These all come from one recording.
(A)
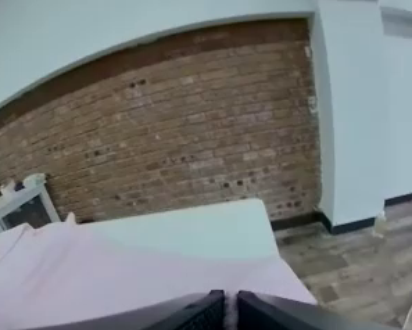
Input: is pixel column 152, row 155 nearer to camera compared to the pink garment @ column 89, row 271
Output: No.
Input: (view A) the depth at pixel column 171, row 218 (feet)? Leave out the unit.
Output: 1.3
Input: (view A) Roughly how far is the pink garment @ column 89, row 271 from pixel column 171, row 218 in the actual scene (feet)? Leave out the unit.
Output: 0.6
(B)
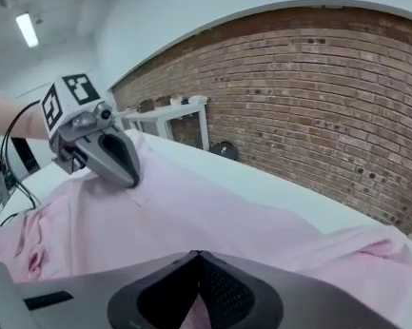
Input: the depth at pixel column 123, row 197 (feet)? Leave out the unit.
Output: 0.6
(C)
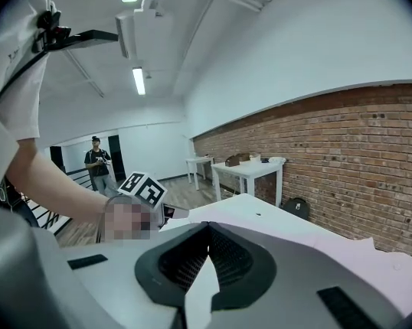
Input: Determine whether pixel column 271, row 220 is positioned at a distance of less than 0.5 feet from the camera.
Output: No.
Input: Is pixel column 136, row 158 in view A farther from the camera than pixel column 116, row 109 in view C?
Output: No.
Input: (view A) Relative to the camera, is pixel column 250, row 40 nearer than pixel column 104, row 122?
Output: Yes.
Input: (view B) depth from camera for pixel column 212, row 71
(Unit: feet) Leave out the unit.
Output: 4.0
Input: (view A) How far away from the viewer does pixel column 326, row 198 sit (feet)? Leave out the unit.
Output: 4.2
